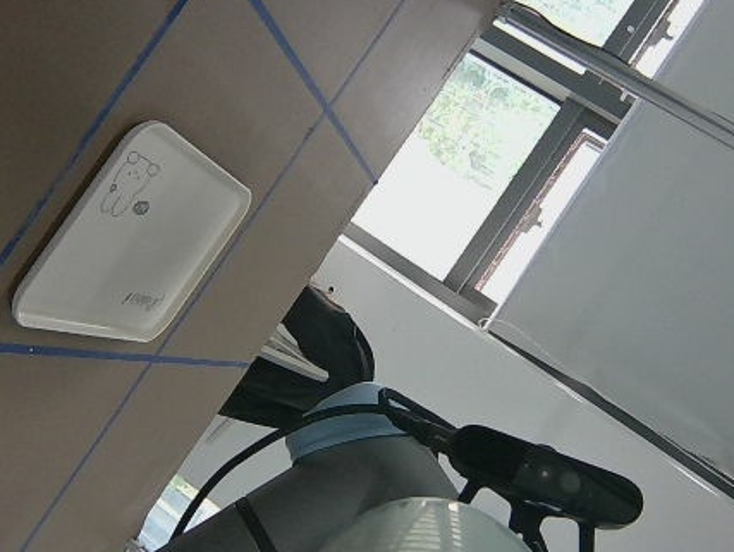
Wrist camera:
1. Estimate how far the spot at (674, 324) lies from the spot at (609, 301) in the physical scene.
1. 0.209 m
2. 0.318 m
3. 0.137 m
1
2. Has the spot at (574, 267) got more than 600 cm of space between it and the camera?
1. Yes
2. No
2
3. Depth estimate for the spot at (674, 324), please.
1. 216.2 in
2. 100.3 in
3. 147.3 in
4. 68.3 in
2
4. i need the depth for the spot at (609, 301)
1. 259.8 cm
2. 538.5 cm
1
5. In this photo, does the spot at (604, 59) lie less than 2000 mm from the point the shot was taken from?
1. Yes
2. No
1
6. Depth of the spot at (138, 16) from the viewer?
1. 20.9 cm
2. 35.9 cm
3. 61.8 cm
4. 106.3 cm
3
